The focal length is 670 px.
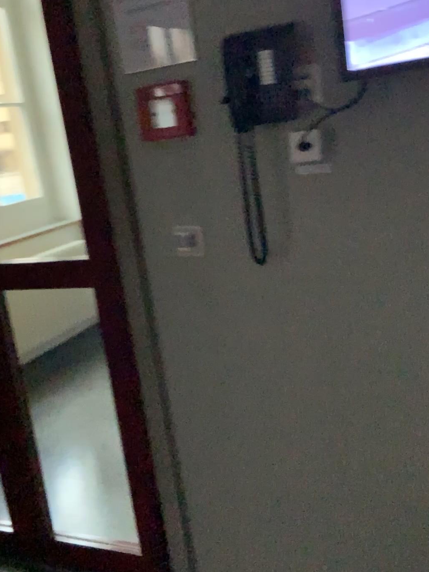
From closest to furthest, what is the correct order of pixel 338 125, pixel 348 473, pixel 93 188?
pixel 338 125, pixel 348 473, pixel 93 188

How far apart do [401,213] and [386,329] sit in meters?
0.28

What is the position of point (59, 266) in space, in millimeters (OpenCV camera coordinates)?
(-474, -60, 2038)

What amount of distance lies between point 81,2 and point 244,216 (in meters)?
0.71

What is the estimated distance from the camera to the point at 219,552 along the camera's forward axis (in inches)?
79.4

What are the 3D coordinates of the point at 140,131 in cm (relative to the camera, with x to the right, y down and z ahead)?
(-19, -40, 174)

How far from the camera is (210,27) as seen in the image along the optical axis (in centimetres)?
159

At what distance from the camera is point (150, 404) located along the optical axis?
1.96m

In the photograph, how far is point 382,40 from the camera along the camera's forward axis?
1375 mm

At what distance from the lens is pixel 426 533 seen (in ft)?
5.63

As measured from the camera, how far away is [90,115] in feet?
6.05

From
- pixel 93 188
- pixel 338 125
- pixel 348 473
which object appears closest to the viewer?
pixel 338 125

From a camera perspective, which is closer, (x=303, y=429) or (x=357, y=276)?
(x=357, y=276)

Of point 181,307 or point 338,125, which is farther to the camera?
point 181,307

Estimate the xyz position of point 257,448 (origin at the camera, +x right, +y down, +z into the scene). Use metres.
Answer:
(0.12, 0.45, 1.86)

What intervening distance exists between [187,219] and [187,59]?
0.40 m

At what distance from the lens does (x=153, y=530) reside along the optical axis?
2137mm

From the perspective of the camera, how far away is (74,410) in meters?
3.72

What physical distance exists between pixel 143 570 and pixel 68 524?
1.72 ft

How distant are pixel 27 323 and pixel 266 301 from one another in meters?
3.12

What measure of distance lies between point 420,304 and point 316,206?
1.08ft

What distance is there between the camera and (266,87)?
150cm
